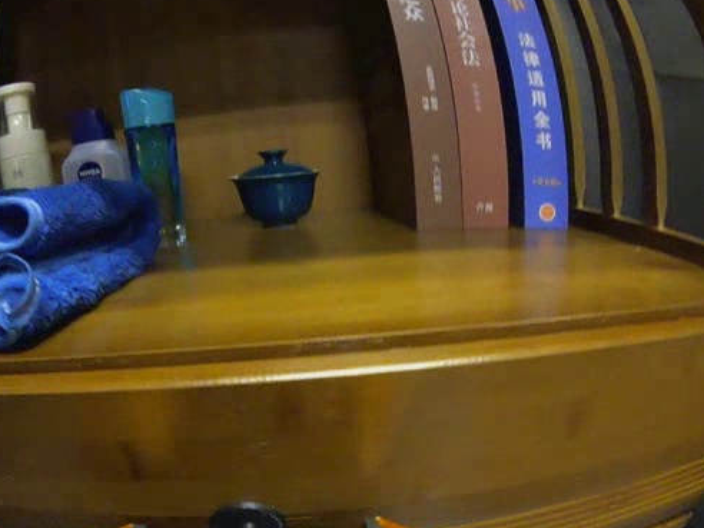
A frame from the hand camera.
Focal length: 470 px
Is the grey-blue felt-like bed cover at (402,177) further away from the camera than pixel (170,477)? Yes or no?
Not found
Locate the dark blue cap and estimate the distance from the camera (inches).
(92,126), 13.4 in
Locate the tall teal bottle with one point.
(153,158)
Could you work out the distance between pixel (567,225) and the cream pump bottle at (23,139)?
17.4 in
